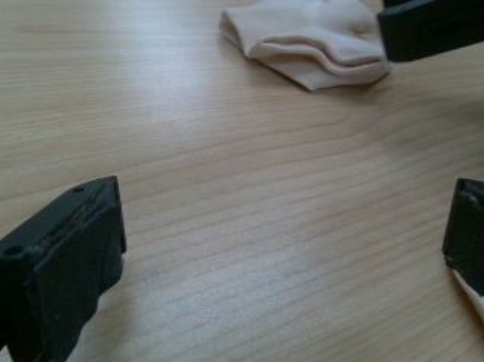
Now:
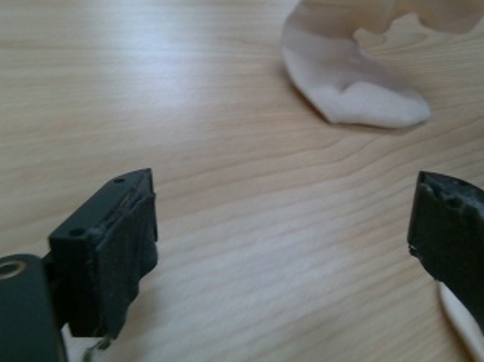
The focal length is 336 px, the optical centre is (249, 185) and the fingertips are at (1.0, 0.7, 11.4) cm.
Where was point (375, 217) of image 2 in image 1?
[384, 189]
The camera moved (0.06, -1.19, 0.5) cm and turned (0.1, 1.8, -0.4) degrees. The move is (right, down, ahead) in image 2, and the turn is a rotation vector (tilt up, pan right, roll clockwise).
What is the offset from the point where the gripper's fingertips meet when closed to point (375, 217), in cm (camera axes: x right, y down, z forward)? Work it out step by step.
In image 1: (384, 189)
Lens distortion: small
Corrected for the turn = (384, 189) rotated by (-0.1, -1.8, 0.4) degrees = (372, 190)
Disparity in y = 190 - 217 = -27 px
Pixels from centre = 190 - 185 = 5 px
Depth = (focal length * move down - pixels from centre * move ahead) / disparity = (336 * (-1.19) - 5 * 0.5) / (-27) = (-399.84 - 2.5) / (-27) = -402.34 / (-27) = 14.9 cm
Right of the camera = (x - centre x) * depth / focal length = (375 - 249) * 14.9 / 336 = 5.6 cm
Down from the camera = (y - centre y) * depth / focal length = (217 - 185) * 14.9 / 336 = 1.4 cm
Offset = (right, down, depth) - fingertips = (5.6, 1.4, 14.9) - (1.0, 0.7, 11.4) = (4.6, 0.7, 3.5) cm
Between the fingers? no
